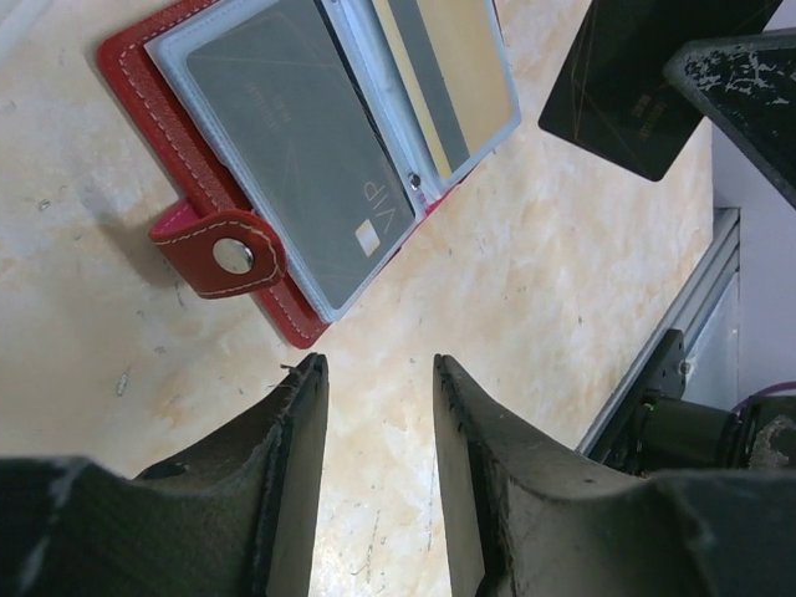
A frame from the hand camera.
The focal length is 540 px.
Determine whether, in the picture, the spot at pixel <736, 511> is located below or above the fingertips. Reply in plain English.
In the picture, the spot at pixel <736, 511> is below the fingertips.
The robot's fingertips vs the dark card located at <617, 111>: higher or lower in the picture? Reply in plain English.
The robot's fingertips are lower in the picture.
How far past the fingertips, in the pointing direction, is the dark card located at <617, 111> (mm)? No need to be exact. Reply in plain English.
Moving straight along its axis, the tool tip reaches the level of the dark card located at <617, 111> after 104 millimeters.
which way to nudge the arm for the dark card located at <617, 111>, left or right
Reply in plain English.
To grasp the dark card located at <617, 111>, the jaws have to slide right.
